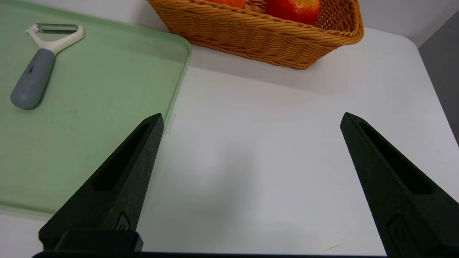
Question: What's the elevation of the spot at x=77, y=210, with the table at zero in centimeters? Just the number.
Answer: 16.9

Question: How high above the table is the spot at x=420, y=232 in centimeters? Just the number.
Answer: 18.1

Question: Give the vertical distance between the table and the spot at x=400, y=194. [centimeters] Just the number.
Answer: 17.8

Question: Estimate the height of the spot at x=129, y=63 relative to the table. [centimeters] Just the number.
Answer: 0.0

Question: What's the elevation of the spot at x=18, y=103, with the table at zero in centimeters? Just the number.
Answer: 1.7

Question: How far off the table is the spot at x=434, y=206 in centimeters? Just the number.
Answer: 18.3

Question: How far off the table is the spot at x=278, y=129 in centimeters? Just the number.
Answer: 0.0

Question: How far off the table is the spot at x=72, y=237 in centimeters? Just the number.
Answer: 17.6

